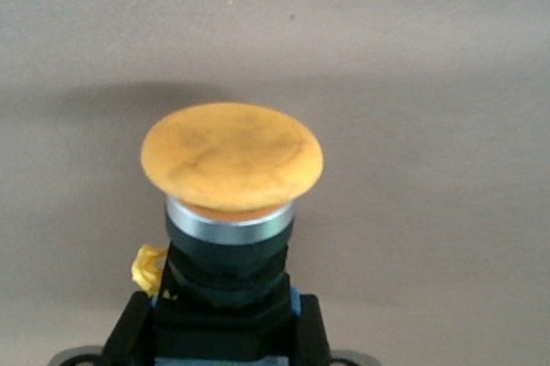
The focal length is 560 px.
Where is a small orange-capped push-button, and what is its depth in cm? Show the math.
Position in the image: (236, 161)
Edges: (142, 162), (322, 162)
Span in the image = 322 − 142 = 180 px
Real span ≈ 3.8 cm
Distance from the camera = focal length × real span / span in the image = 560 × 3.8 / 180 = 11.8 cm
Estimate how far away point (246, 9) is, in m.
0.162
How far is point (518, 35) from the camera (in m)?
0.164
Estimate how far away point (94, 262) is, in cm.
19.4
